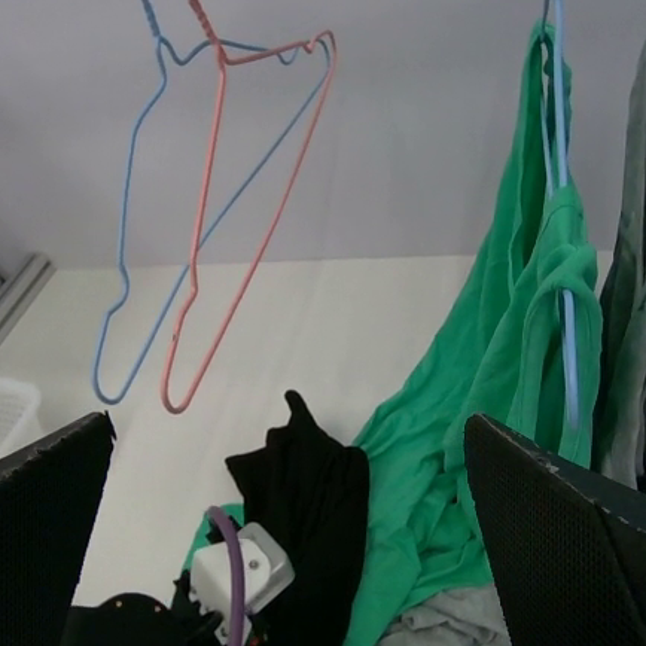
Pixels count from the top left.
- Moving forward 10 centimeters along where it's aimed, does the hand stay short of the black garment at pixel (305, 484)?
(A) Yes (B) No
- (A) Yes
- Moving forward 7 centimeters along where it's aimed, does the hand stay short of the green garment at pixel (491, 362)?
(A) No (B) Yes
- (B) Yes
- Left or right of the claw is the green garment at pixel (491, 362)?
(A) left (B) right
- (B) right
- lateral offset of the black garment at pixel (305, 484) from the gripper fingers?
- right by 1.2 centimeters
